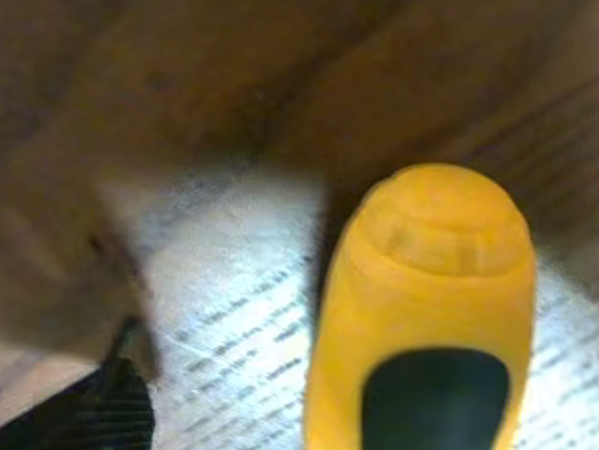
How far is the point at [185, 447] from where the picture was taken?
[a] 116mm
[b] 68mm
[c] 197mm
[a]
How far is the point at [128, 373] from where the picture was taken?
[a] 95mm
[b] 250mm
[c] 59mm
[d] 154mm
[a]
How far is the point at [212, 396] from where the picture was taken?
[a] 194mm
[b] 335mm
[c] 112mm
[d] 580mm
[c]
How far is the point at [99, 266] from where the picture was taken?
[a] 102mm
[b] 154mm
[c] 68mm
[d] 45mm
[a]
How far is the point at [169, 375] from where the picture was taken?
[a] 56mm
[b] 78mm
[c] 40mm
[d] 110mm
[d]
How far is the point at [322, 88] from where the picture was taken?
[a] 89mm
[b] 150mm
[a]
